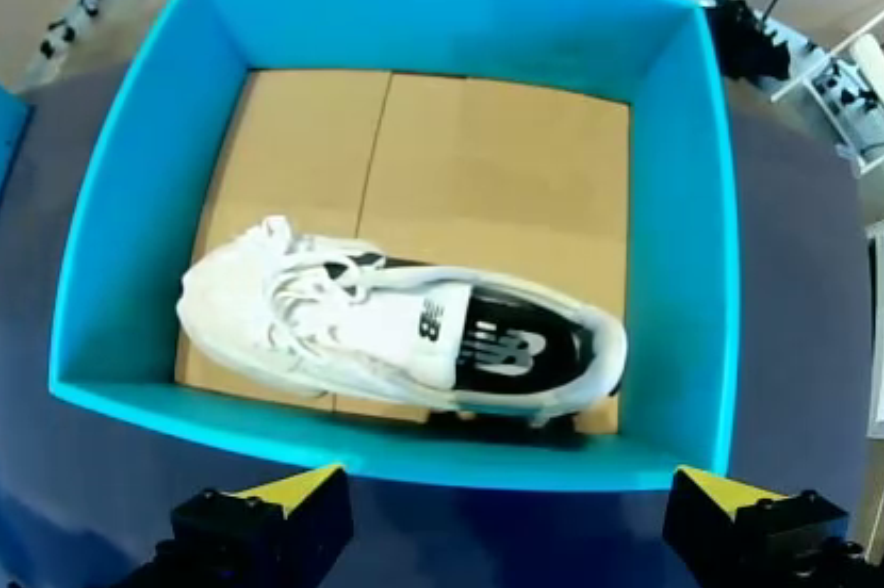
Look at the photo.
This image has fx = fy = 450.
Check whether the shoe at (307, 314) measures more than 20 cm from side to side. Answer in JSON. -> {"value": false}
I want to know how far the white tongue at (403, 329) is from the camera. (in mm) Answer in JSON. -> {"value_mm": 217}
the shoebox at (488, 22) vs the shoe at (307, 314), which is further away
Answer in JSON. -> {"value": "shoebox"}
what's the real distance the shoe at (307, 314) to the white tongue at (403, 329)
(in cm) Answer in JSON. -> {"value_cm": 5.8}
